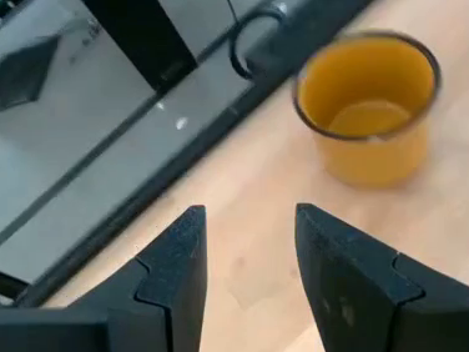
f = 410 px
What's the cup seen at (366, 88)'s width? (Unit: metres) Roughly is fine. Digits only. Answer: 0.10
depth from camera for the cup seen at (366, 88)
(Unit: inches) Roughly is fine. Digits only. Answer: 15
